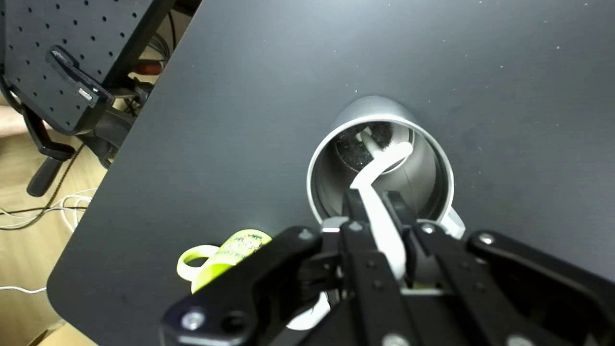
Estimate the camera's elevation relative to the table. 43 cm
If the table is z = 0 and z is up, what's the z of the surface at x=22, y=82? 0 cm
